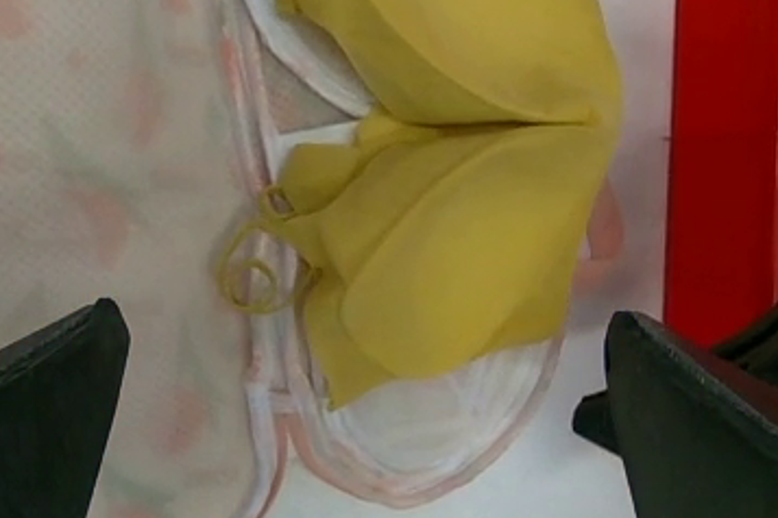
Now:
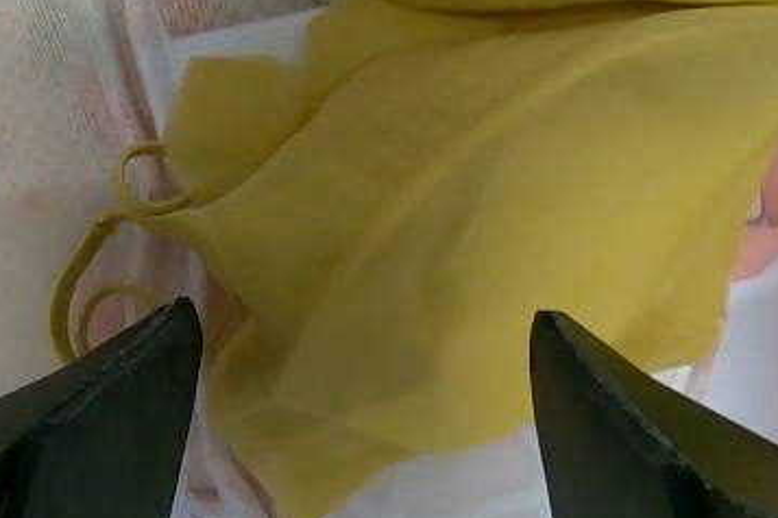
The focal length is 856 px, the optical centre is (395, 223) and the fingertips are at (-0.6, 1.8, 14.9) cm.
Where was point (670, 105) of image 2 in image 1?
[529, 176]
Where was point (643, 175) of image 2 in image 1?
[518, 209]
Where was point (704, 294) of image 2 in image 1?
[556, 294]
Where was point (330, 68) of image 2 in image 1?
[363, 151]
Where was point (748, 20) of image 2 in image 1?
[564, 132]
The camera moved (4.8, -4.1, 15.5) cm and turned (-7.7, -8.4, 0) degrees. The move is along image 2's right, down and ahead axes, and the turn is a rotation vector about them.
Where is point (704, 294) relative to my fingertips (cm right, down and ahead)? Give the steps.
In image 1: (556, 294)
Lens distortion: small
Corrected for the turn = (556, 294) rotated by (7.7, 8.4, 0) degrees = (690, 179)
Parallax in y = 179 − 294 = -115 px
Pixels from centre = 179 − 223 = -44 px
Depth = (focal length × move down − pixels from centre × move ahead) ÷ parallax = (856 × (-4.1) − (-44) × 15.5) ÷ (-115) = (-3509.6 − (-682)) ÷ (-115) = -2827.6 ÷ (-115) = 24.6 cm
Right of the camera = (x − centre x) × depth ÷ focal length = (704 − 395) × 24.6 ÷ 856 = 8.9 cm
Down from the camera = (y − centre y) × depth ÷ focal length = (294 − 223) × 24.6 ÷ 856 = 2.0 cm
Offset = (right, down, depth) − fingertips = (8.9, 2.0, 24.6) − (-0.6, 1.8, 14.9) = (9.5, 0.2, 9.7) cm
Would the fingertips close on that exact spot? no
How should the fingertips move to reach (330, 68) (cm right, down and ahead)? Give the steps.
In image 1: (363, 151)
Lens distortion: small
Corrected for the turn = (363, 151) rotated by (7.7, 8.4, 0) degrees = (490, 32)
Parallax in x = 490 − 330 = 160 px
Pixels from centre = 490 − 395 = 95 px
Depth = (focal length × move right − pixels from centre × move ahead) ÷ parallax = (856 × 4.8 − 95 × 15.5) ÷ 160 = (4108.8 − 1472.5) ÷ 160 = 2636.3 ÷ 160 = 16.5 cm
Right of the camera = (x − centre x) × depth ÷ focal length = (330 − 395) × 16.5 ÷ 856 = -1.3 cm
Down from the camera = (y − centre y) × depth ÷ focal length = (68 − 223) × 16.5 ÷ 856 = -3.0 cm
Offset = (right, down, depth) − fingertips = (-1.3, -3.0, 16.5) − (-0.6, 1.8, 14.9) = (-0.7, -4.8, 1.6) cm
Would the fingertips close on that exact spot? no
